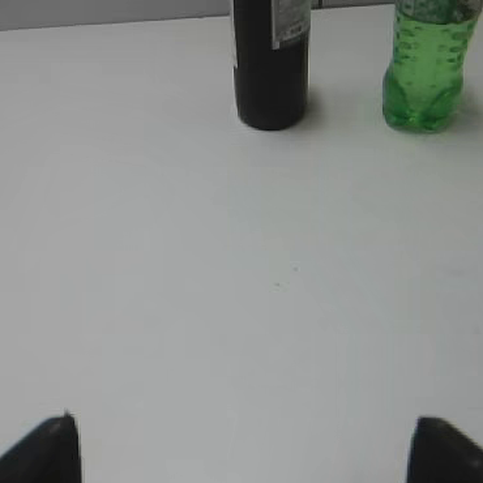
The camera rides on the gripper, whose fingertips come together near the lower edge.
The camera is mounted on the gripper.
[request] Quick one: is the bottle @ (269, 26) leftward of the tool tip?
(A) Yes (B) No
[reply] B
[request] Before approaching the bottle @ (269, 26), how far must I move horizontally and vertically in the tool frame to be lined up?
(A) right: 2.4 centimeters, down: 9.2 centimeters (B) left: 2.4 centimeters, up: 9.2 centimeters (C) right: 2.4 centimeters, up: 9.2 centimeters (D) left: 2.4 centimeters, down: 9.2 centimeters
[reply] C
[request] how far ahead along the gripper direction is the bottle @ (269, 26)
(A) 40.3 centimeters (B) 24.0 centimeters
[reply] A
